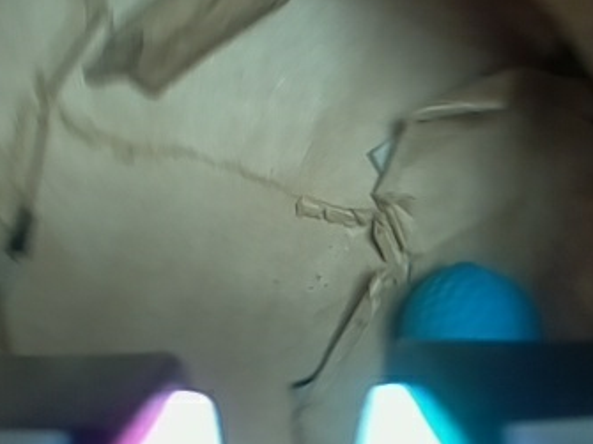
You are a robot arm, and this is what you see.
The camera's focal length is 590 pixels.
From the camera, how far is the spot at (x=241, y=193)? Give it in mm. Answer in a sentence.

The camera sees the spot at (x=241, y=193) at a depth of 183 mm.

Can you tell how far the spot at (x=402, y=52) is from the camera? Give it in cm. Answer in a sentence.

The camera sees the spot at (x=402, y=52) at a depth of 18.7 cm.

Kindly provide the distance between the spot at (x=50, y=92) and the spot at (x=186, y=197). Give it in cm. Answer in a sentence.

Measured in 3D, the distance from the spot at (x=50, y=92) to the spot at (x=186, y=197) is 5.1 cm.

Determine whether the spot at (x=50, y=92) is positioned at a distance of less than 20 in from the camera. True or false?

True

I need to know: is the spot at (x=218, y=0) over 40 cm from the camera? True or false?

False

